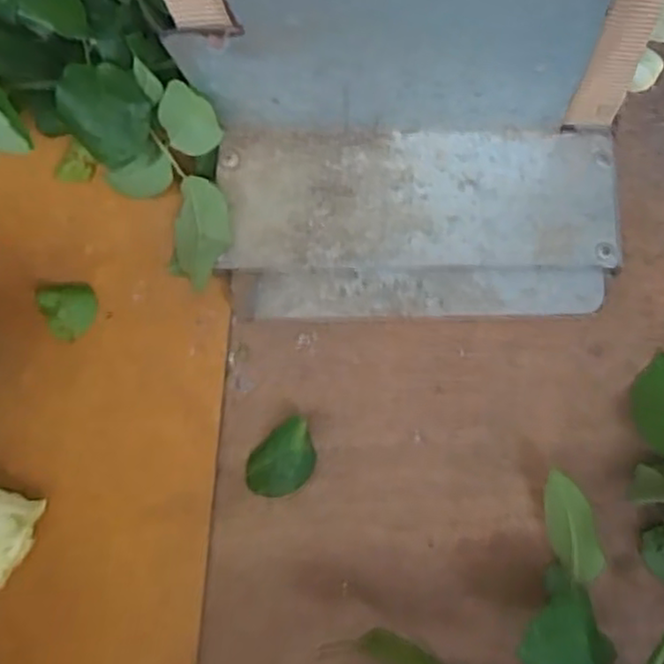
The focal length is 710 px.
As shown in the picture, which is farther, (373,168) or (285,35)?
(373,168)

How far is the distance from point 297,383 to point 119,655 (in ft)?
0.486

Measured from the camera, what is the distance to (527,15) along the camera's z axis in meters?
0.270

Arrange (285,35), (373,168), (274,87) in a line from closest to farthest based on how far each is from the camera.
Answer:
(285,35) < (274,87) < (373,168)

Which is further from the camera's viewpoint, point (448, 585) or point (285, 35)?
point (448, 585)

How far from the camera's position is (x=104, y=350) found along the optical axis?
0.412 metres

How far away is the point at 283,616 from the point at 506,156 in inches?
10.31

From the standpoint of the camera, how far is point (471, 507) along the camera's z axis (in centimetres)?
37.1

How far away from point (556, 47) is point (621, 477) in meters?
0.219

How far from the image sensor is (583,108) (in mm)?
351

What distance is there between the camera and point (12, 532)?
0.372 metres

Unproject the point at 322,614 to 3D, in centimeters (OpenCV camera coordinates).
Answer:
(-0.1, 13.6, 37.0)

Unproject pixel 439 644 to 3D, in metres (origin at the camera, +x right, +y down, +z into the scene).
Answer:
(0.056, 0.151, 0.363)

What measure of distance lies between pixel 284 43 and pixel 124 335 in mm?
186

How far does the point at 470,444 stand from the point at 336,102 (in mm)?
191

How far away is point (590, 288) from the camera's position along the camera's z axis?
0.365 m

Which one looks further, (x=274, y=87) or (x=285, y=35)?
(x=274, y=87)

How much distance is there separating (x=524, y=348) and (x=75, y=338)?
0.242 m

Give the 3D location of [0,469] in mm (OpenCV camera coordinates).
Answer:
(-162, 66, 405)

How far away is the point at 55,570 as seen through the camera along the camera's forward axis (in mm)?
392

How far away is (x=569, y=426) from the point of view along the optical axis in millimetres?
370

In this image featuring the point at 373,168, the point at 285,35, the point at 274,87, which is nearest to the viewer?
the point at 285,35

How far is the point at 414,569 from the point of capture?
37.0 centimetres
